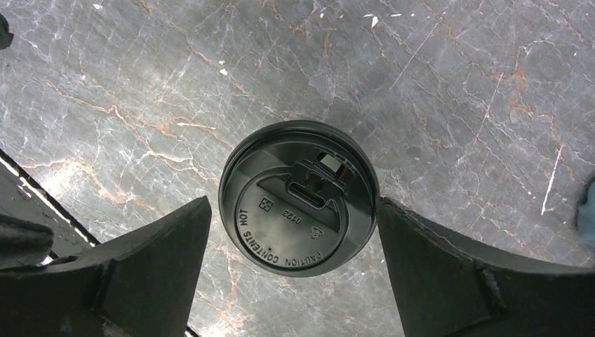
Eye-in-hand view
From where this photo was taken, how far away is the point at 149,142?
27.3 cm
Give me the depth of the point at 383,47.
24.7 cm
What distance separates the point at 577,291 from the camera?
4.6 cm
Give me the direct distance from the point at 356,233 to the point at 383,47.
16.4 cm
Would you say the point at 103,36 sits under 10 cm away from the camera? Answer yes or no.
No
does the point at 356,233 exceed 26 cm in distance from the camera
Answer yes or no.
No
